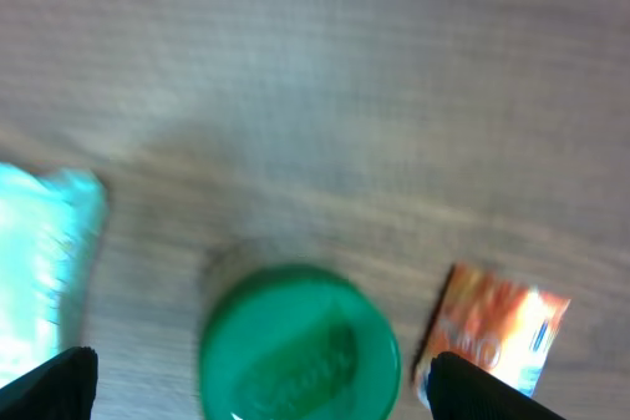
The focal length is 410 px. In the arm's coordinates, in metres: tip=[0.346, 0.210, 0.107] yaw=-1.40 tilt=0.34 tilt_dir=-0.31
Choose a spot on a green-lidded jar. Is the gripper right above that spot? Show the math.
Green-lidded jar: pixel (300, 360)
Spot straight below the gripper: (250, 326)
Error right in the picture ≈ 0.016 m
Error up in the picture ≈ -0.012 m
Picture right, in the arm's axes = (cos(yaw), sin(yaw)) = (cos(-1.40), sin(-1.40)) = (0.170, -0.985)
Picture up, in the arm's axes = (-sin(yaw), cos(yaw)) = (0.985, 0.170)
Move = error right × picture right + error up × picture up = 0.016 × (0.170, -0.985) + (-0.012) × (0.985, 0.170) = (-0.009, -0.018) m
New position = tip + move = (0.346, 0.210) + (-0.009, -0.018) = (0.337, 0.192) m
Distance to move = √((-0.009)² + (-0.018)²) = 0.02012 m
Lined up (within 0.02 m)? 0.02012 ≥ 0.02, so no
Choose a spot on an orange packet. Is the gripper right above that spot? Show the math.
Orange packet: pixel (499, 317)
Spot straight below the gripper: (250, 326)
Error right in the picture ≈ 0.118 m
Error up in the picture ≈ -0.017 m (as if seen from straight overhead; perspective puts the point's pixel above the landing spot)
Picture right, in the arm's axes = (cos(yaw), sin(yaw)) = (cos(-1.40), sin(-1.40)) = (0.170, -0.985)
Picture up, in the arm's axes = (-sin(yaw), cos(yaw)) = (0.985, 0.170)
Move = error right × picture right + error up × picture up = 0.118 × (0.170, -0.985) + (-0.017) × (0.985, 0.170) = (0.003, -0.119) m
New position = tip + move = (0.346, 0.210) + (0.003, -0.119) = (0.349, 0.091) m
Distance to move = √(0.003² + (-0.119)²) = 0.119 m
Lined up (within 0.02 m)? 0.119 ≥ 0.02, so no
